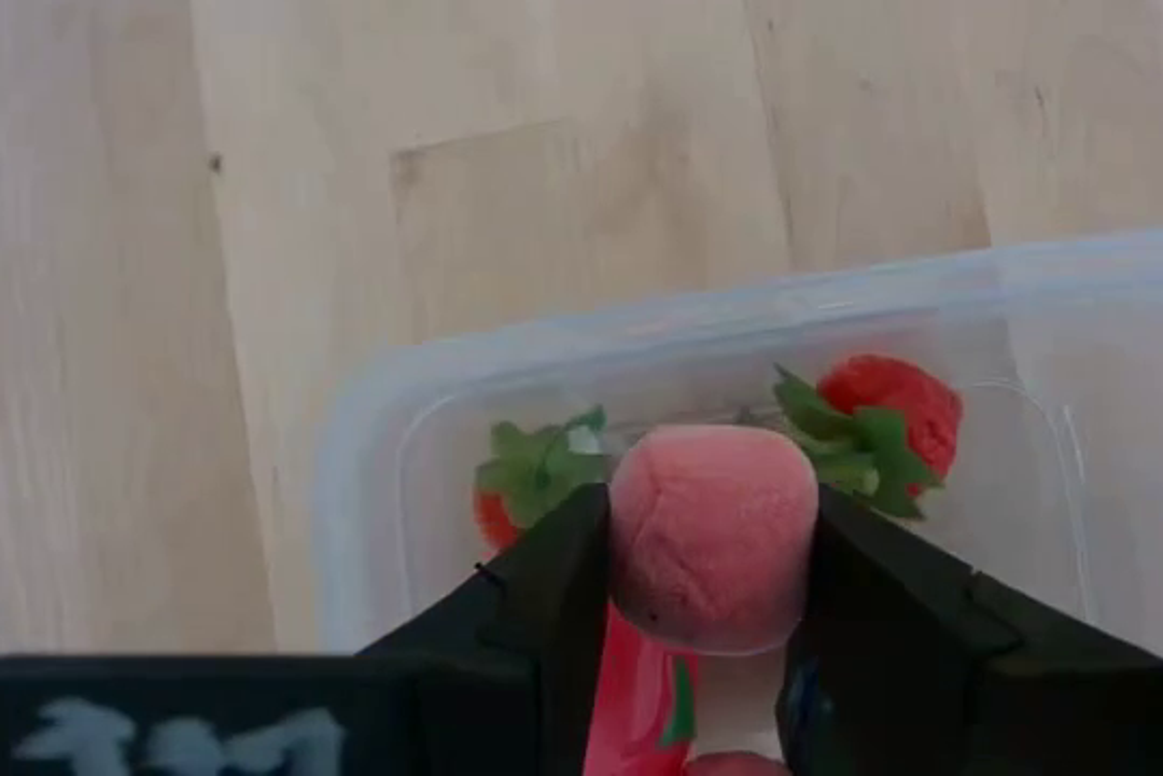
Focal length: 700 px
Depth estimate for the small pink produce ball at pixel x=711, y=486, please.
Around 9.1 centimetres.
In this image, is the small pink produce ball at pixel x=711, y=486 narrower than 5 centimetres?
Yes
